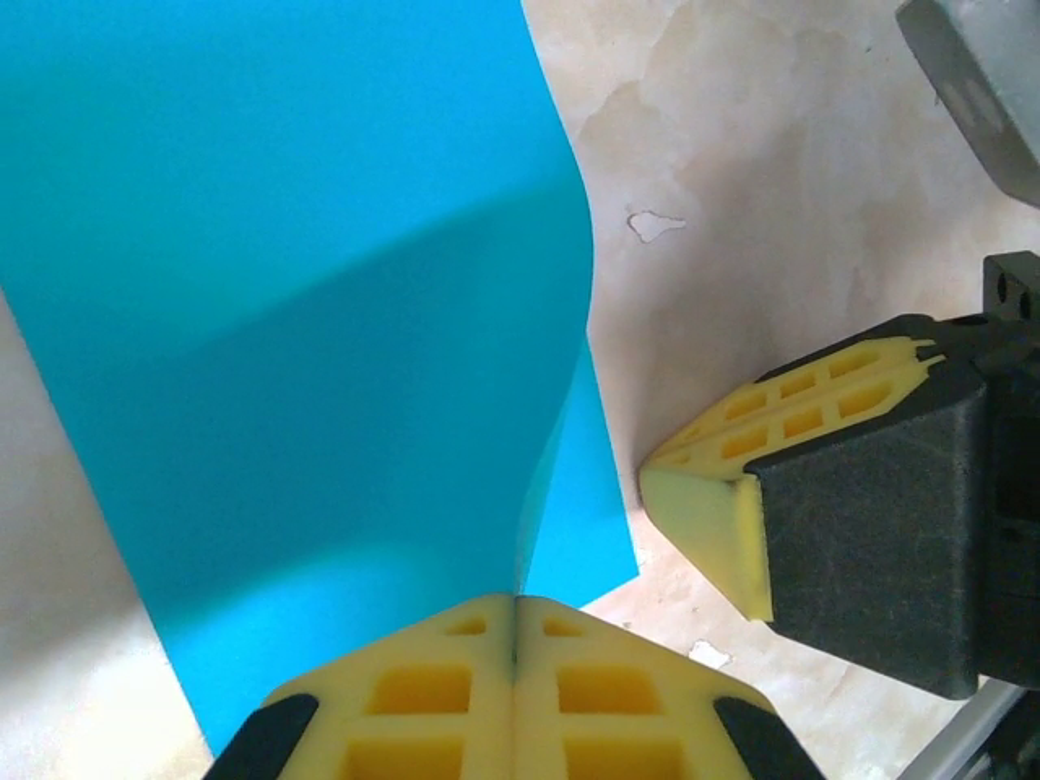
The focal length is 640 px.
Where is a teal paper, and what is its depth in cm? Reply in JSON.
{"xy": [298, 234], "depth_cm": 11.1}
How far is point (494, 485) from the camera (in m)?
0.135
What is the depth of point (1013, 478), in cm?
10.6
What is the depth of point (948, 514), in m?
0.102
